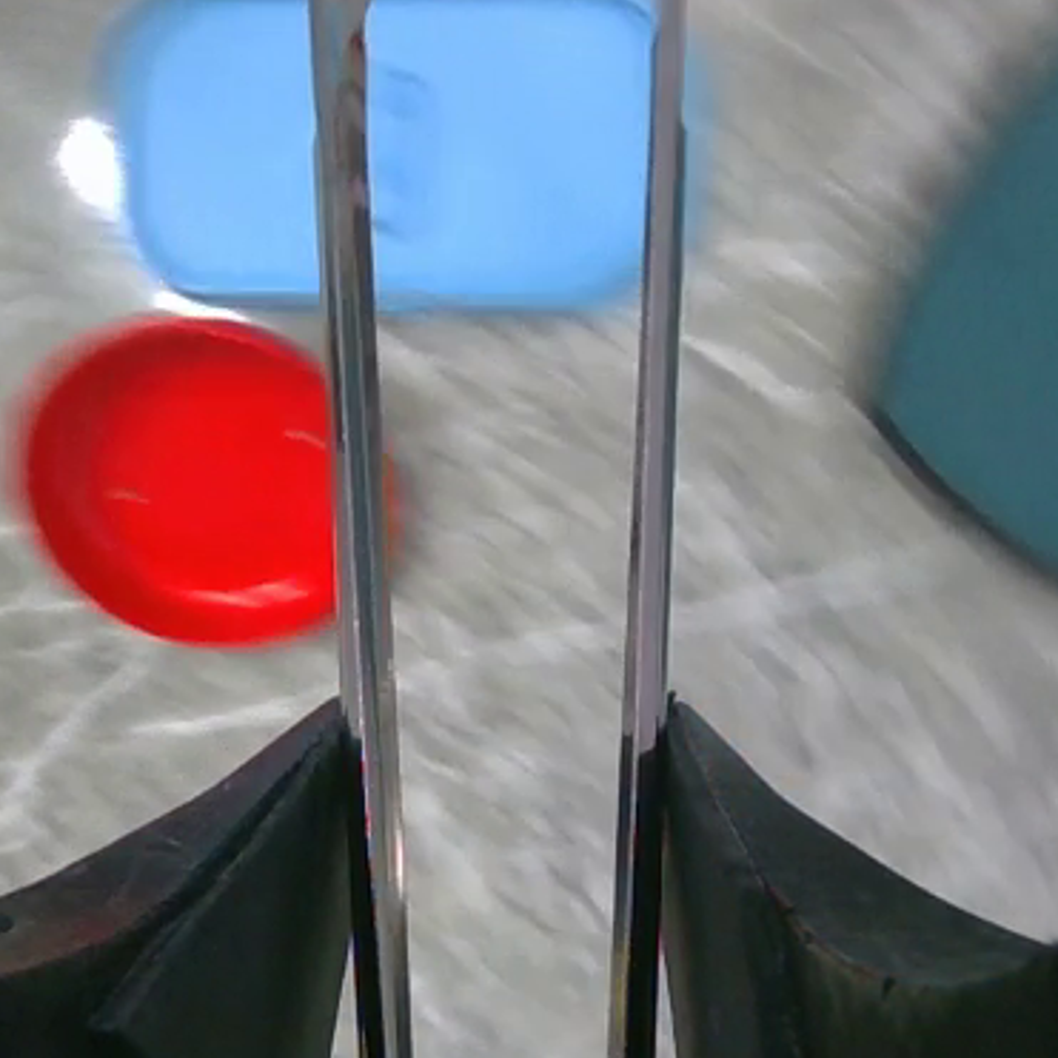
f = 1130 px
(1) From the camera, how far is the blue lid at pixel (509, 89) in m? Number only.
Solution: 0.341
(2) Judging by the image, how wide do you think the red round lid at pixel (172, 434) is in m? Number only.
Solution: 0.093
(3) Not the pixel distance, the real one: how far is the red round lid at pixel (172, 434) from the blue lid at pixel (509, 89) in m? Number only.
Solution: 0.149
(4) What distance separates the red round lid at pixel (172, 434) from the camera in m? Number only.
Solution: 0.354
